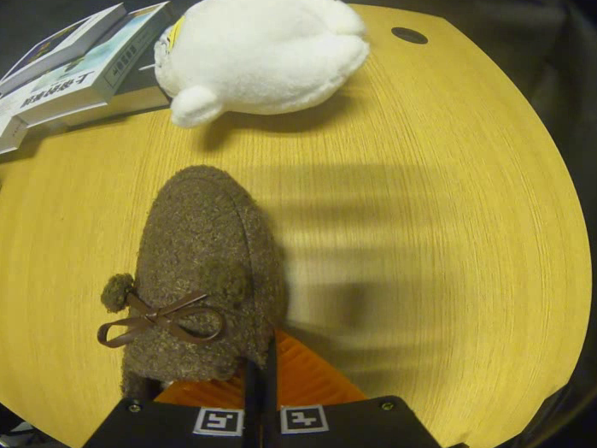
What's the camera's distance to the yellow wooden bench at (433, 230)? Maybe 0.208 meters.
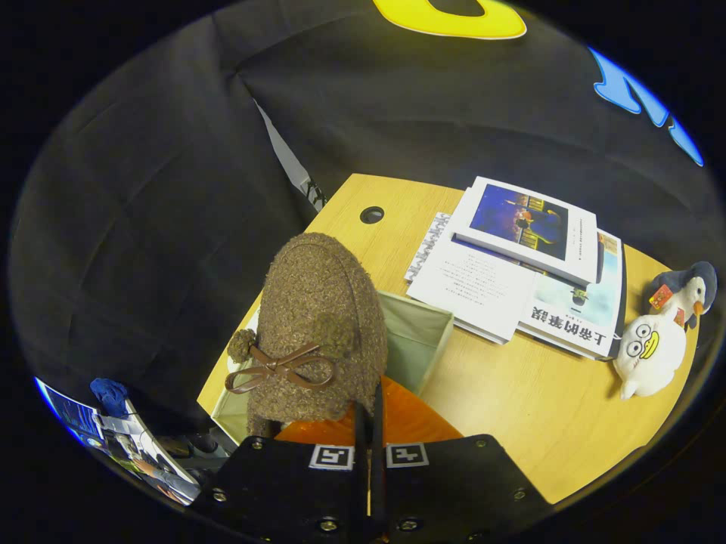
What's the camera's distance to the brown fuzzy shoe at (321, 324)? Maybe 0.117 meters.
